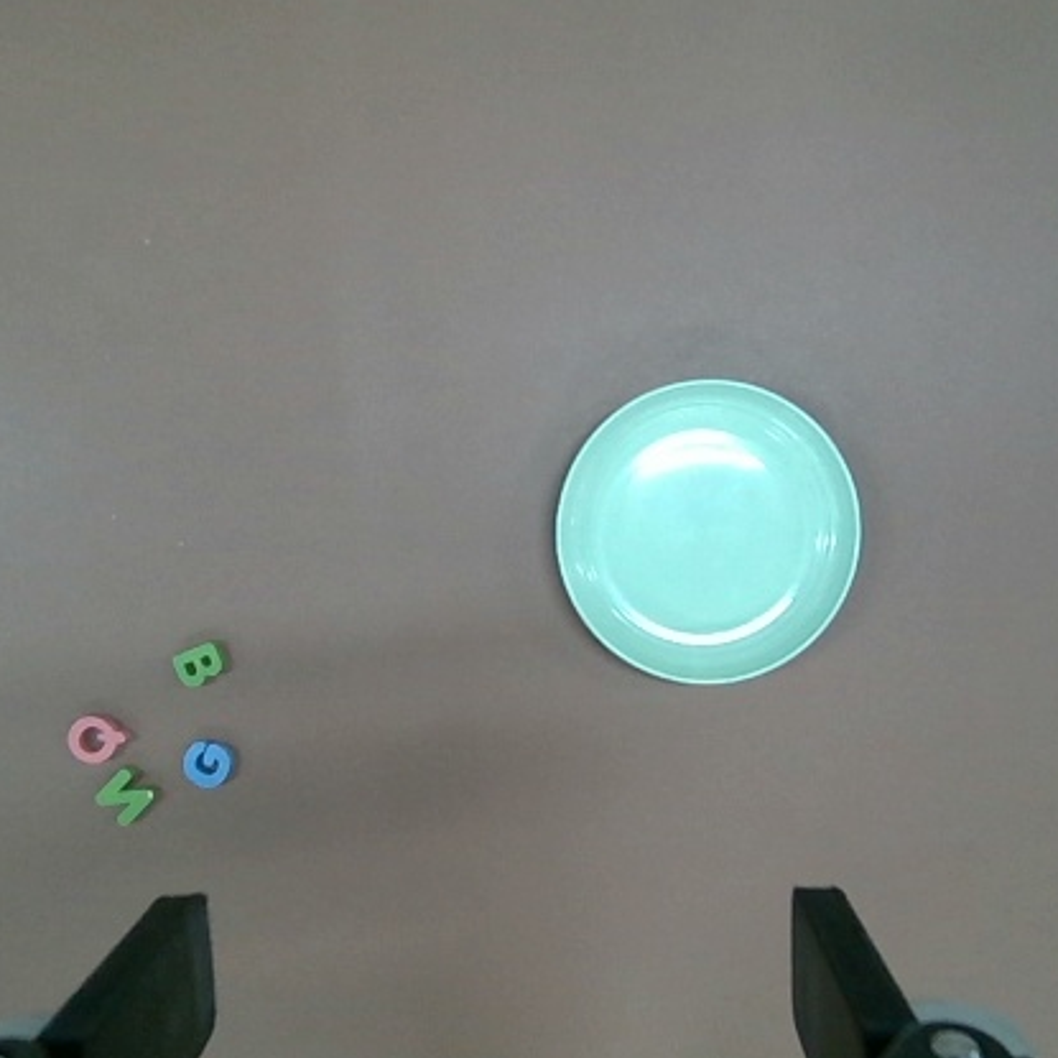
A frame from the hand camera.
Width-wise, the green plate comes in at 19.9 centimeters.
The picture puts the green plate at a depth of 66.1 centimeters.
